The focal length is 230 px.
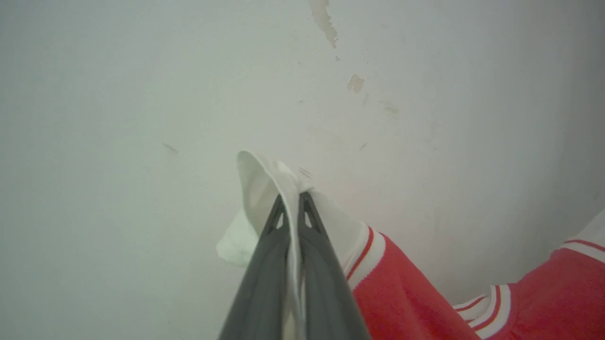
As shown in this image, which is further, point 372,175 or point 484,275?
point 484,275

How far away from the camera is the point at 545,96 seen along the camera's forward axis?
260 mm

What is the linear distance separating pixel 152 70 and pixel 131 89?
2.5 centimetres

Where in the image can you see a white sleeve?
(257, 189)

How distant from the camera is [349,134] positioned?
230 millimetres

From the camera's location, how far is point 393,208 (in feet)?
0.82

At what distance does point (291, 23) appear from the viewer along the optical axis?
0.712 feet

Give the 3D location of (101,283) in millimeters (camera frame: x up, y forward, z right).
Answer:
(-113, 215, -190)

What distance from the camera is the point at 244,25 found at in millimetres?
209

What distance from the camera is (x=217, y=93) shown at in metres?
0.21

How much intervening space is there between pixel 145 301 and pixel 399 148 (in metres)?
0.30

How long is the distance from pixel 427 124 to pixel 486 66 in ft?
0.31

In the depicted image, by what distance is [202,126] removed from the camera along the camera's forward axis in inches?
8.22

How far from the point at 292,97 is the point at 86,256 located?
24.2cm

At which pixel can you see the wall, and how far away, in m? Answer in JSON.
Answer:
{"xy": [142, 95], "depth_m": 0.198}

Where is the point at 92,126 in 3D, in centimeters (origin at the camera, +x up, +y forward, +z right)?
(3.3, 19.4, -17.8)

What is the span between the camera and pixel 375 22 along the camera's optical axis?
23.0 centimetres

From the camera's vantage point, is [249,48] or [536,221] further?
[536,221]

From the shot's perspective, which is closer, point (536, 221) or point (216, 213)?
point (216, 213)
